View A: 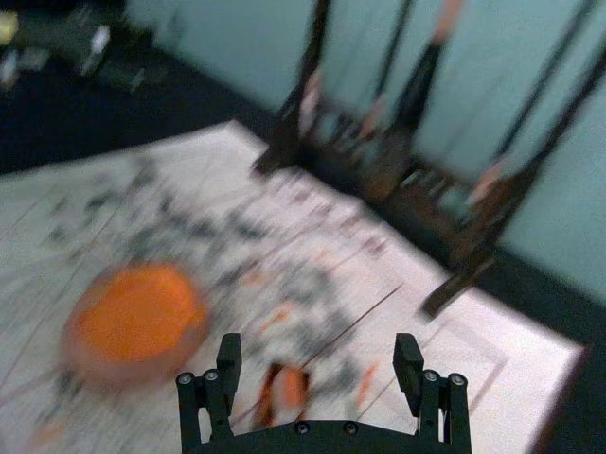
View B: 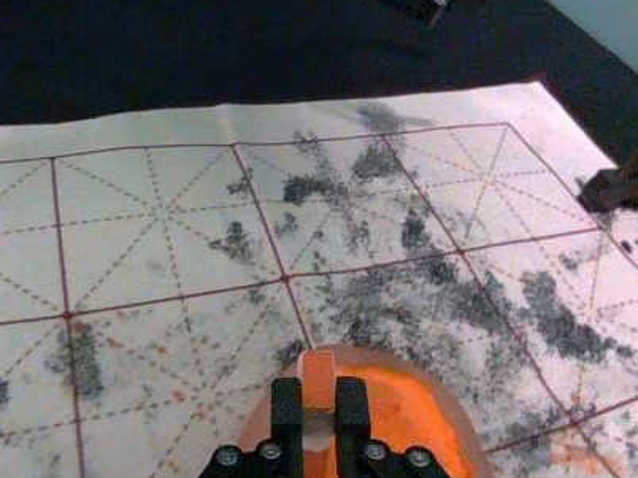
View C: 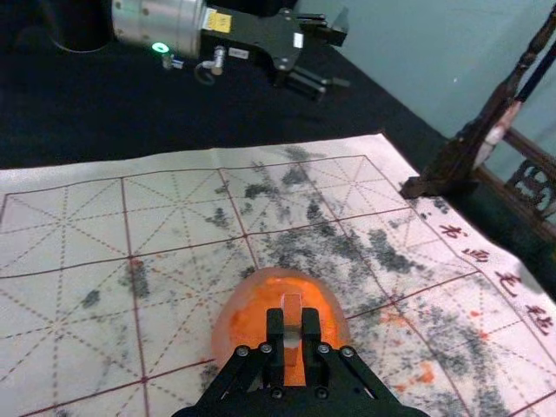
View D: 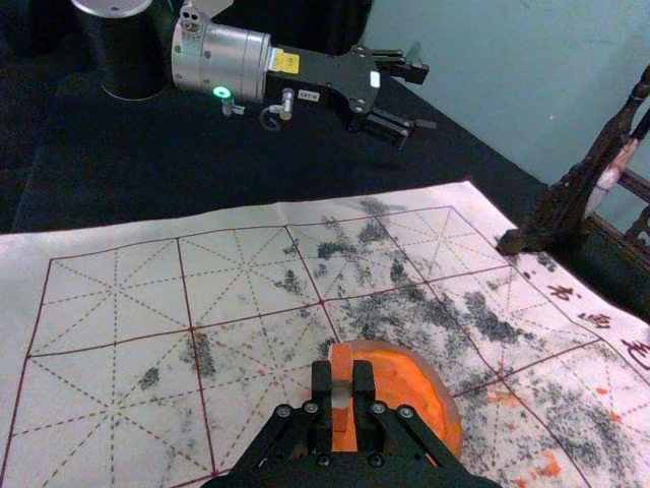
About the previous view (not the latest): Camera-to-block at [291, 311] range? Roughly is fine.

6 in.

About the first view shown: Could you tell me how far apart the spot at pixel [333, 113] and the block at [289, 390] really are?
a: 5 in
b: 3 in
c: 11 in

c: 11 in

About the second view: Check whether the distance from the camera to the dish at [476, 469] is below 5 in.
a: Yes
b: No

b: No

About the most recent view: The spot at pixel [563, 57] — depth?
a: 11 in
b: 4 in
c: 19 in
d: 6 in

c: 19 in

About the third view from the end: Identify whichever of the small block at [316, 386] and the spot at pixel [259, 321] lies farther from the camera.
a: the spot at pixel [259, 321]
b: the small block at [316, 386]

a: the spot at pixel [259, 321]

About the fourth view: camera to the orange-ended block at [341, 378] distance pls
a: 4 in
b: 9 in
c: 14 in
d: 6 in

d: 6 in

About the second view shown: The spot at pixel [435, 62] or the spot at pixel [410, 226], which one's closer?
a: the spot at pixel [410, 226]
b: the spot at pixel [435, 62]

a: the spot at pixel [410, 226]

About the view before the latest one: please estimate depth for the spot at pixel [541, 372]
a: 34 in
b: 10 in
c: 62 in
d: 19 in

b: 10 in

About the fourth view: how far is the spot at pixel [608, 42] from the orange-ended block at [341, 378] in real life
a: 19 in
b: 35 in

a: 19 in

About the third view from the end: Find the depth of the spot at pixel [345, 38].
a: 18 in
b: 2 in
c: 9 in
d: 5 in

a: 18 in

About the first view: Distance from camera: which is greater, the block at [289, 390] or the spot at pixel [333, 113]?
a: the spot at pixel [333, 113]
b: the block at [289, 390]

a: the spot at pixel [333, 113]

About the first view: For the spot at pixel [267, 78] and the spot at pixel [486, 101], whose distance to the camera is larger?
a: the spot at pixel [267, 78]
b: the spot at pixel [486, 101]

a: the spot at pixel [267, 78]

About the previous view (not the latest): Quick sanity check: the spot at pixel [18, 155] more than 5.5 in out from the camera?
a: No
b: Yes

b: Yes

